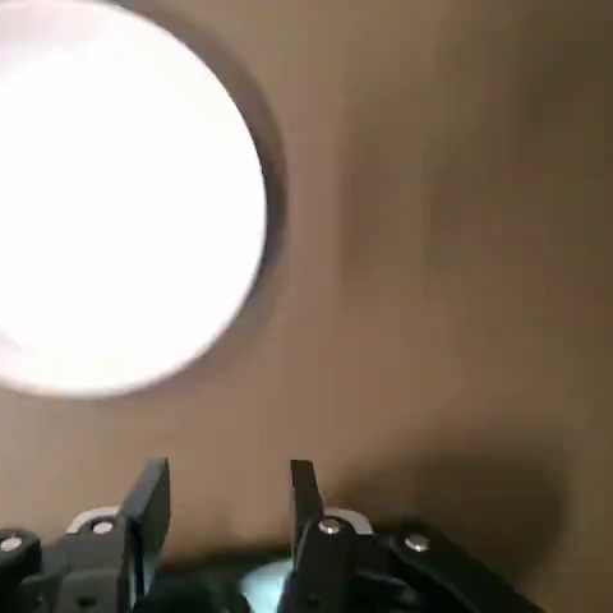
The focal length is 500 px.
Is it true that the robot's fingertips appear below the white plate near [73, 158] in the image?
yes
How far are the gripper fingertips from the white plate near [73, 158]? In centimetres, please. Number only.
18.0
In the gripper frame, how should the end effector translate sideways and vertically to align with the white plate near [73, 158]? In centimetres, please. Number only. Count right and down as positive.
[-8.5, -11.8]
